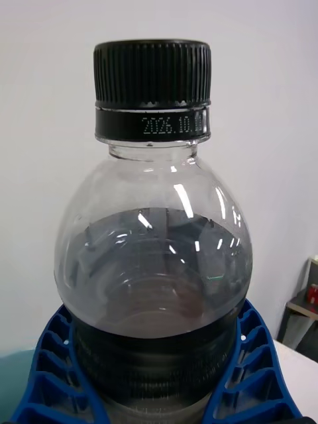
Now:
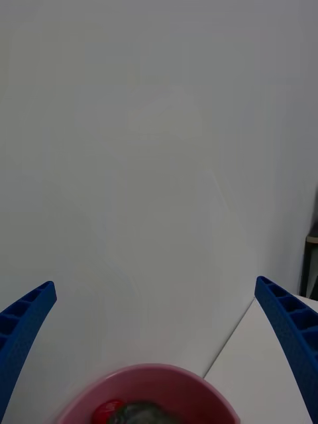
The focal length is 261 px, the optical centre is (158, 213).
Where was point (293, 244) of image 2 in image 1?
[273, 300]
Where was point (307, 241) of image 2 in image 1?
[288, 306]
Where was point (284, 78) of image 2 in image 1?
[286, 167]
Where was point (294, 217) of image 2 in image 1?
[278, 276]
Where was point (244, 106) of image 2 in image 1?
[251, 179]
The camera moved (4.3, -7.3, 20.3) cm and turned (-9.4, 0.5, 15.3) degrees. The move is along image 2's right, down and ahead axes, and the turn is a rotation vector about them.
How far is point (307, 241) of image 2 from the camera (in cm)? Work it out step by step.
Match in image 1: (288, 306)
Lens distortion: small
Without the rotation = (288, 306) rotated by (9.4, -0.5, -15.3) degrees = (295, 225)
Parallax in y = 225 - 241 = -16 px
Pixels from centre = 225 - 213 = 12 px
Depth = (focal length × move down - pixels from centre × move ahead) / parallax = (261 × (-7.3) - 12 × 20.3) / (-16) = (-1905.3 - 243.6) / (-16) = -2148.9 / (-16) = 134.3 cm
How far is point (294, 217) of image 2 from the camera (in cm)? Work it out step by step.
Match in image 1: (278, 276)
Lens distortion: small
Without the rotation = (278, 276) rotated by (9.4, -0.5, -15.3) degrees = (280, 200)
Parallax in y = 200 - 217 = -17 px
Pixels from centre = 200 - 213 = -13 px
Depth = (focal length × move down - pixels from centre × move ahead) / parallax = (261 × (-7.3) - (-13) × 20.3) / (-17) = (-1905.3 - (-263.9)) / (-17) = -1641.4 / (-17) = 96.6 cm
